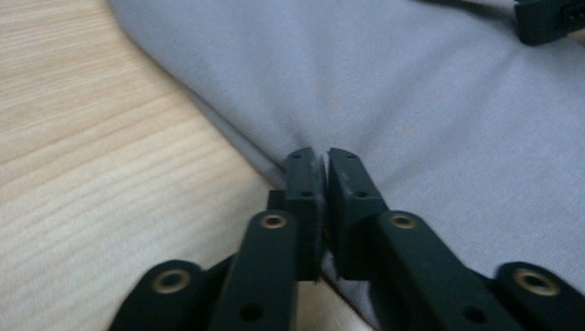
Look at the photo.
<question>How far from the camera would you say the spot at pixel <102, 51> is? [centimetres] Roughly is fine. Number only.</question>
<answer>14</answer>
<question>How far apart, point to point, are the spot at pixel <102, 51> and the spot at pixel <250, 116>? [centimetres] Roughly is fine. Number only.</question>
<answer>9</answer>
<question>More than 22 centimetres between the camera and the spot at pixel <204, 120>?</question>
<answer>No</answer>
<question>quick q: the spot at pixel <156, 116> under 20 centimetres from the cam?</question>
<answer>Yes</answer>
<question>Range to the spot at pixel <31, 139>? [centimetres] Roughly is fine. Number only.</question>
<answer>11</answer>
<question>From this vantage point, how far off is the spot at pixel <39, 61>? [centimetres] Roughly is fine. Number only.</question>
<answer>13</answer>
